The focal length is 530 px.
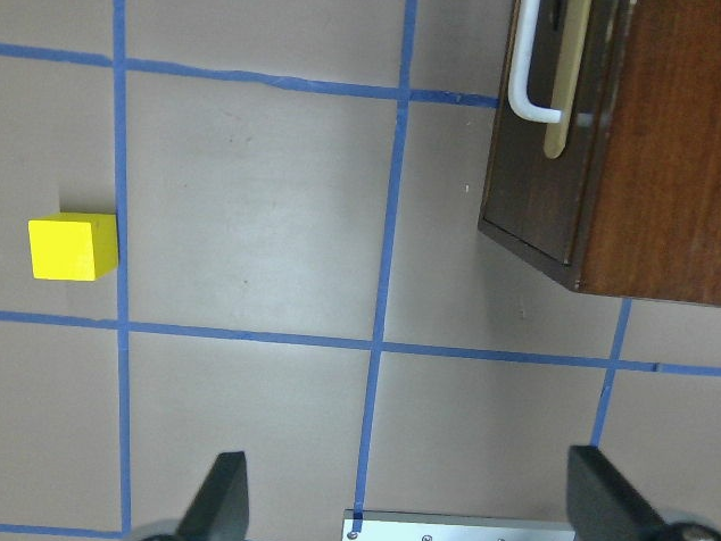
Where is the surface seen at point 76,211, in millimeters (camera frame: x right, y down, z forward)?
(-256, -53, 476)

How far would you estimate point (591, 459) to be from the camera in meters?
0.13

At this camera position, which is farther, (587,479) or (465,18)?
(465,18)

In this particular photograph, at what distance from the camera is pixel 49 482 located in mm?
545

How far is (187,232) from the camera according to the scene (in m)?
0.48

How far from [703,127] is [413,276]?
277 millimetres

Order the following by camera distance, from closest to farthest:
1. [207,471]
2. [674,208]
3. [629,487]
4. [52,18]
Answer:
[629,487], [674,208], [52,18], [207,471]

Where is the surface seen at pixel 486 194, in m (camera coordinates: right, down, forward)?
(0.113, -0.068, 0.472)

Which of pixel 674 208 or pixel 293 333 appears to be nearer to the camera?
pixel 674 208

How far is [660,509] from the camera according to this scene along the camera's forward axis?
0.59 metres

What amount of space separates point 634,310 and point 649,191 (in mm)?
284

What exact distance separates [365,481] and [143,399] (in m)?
0.24

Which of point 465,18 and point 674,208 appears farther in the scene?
point 465,18

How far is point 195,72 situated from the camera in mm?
450

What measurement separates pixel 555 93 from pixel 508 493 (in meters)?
0.43

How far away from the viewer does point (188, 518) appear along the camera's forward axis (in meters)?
0.11

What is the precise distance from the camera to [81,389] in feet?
1.70

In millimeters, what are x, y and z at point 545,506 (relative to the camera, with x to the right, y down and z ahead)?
(204, 260, 578)

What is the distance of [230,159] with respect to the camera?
1.541 feet

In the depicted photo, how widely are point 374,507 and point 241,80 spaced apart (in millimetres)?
452

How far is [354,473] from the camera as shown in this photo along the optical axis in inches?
21.92

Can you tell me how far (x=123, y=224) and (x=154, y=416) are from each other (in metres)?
0.20

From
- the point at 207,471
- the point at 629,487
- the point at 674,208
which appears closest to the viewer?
the point at 629,487
